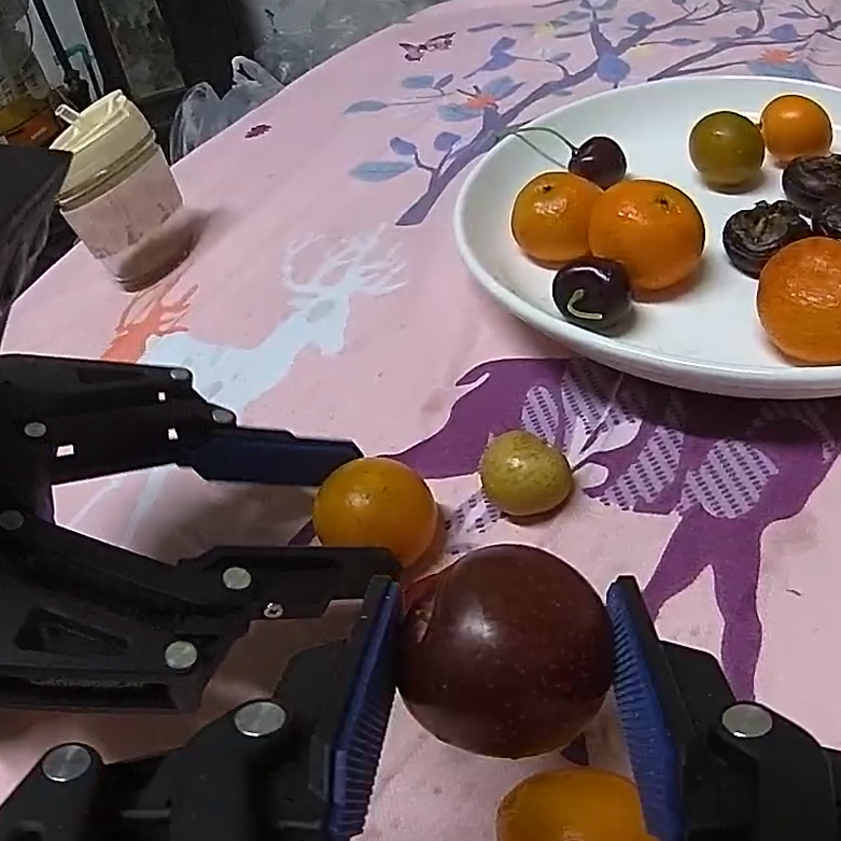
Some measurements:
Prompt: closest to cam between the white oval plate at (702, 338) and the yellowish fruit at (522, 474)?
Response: Closer: the yellowish fruit

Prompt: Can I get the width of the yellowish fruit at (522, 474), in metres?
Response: Around 0.028 metres across.

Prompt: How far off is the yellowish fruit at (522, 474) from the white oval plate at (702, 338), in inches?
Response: Approximately 3.5 inches.

